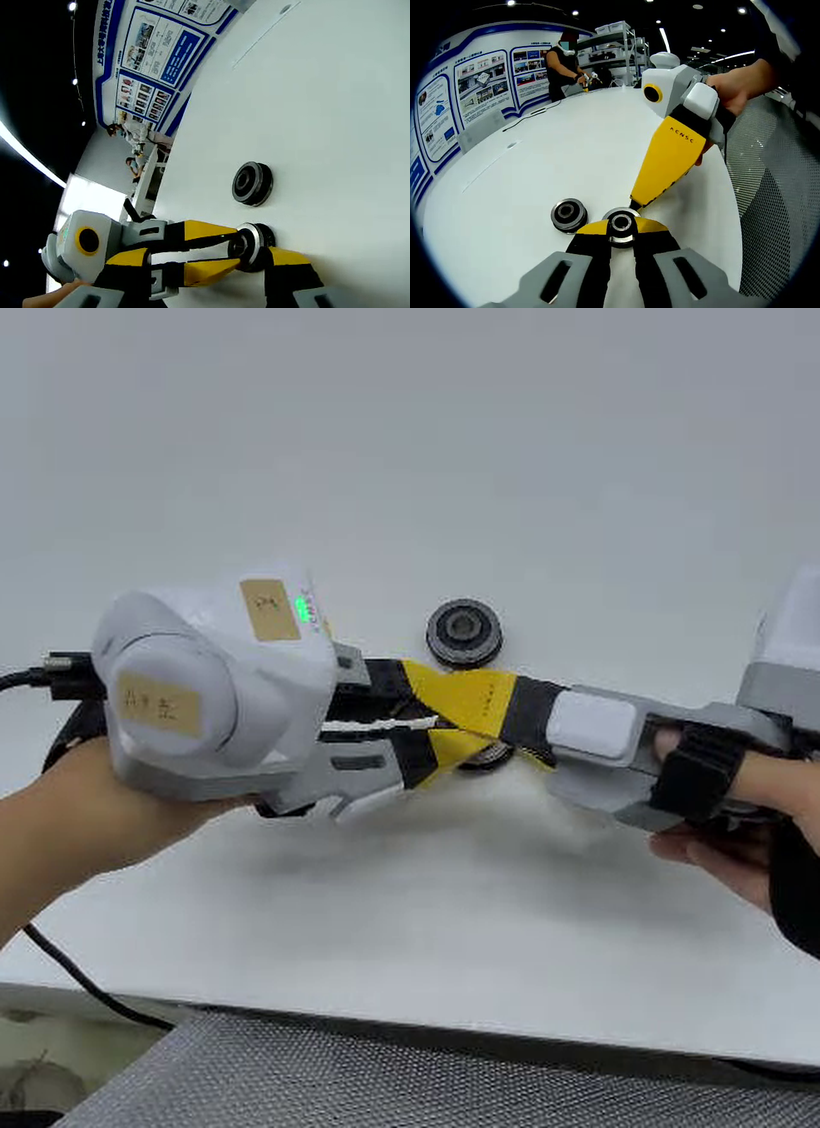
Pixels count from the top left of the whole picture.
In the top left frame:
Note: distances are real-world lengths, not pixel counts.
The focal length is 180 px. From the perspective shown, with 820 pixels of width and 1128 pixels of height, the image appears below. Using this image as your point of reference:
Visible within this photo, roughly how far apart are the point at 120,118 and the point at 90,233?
405.1 centimetres

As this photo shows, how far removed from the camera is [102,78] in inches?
103.45

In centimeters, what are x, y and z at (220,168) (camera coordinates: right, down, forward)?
(2.3, 2.2, 27.1)

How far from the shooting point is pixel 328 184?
99mm

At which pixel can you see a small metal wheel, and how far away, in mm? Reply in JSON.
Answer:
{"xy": [250, 245], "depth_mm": 118}

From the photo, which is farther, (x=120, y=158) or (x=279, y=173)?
(x=120, y=158)

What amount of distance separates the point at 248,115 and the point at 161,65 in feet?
8.328

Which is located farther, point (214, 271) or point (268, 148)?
point (268, 148)

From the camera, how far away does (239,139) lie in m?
0.247

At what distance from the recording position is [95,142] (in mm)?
3912

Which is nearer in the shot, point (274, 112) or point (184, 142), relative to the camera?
point (274, 112)

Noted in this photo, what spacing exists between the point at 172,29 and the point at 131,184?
11.003 feet

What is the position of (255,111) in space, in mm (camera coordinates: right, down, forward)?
(71, -60, 238)

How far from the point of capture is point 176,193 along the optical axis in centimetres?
43.9

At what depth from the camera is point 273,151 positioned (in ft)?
0.562

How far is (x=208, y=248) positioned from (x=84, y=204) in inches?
167.95

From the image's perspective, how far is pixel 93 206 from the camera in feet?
10.903

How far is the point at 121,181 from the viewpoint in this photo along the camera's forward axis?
3.831 meters
